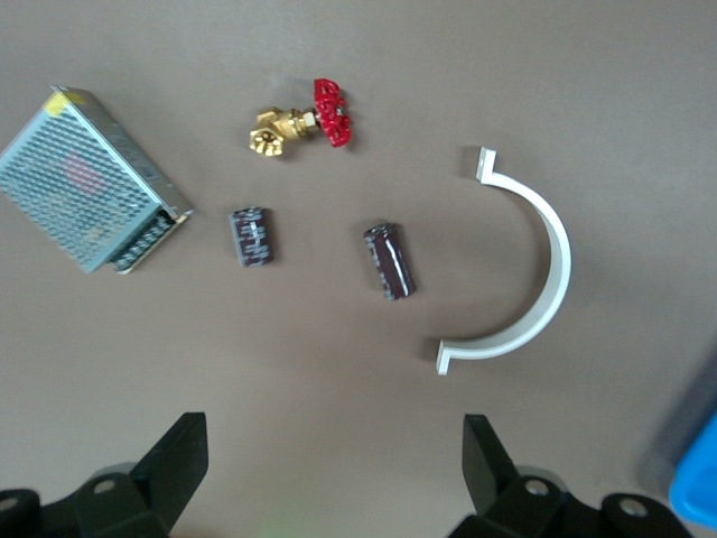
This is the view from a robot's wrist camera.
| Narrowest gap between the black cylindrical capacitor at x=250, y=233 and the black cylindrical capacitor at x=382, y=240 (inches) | 3 |
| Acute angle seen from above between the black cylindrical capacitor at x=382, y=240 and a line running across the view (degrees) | 69 |
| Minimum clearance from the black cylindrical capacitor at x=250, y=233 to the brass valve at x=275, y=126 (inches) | 2 |
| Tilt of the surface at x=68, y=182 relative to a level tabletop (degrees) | 7 |
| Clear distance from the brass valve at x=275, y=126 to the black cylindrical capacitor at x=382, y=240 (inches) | 3 |
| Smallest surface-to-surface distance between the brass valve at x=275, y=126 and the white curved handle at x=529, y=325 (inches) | 5 |
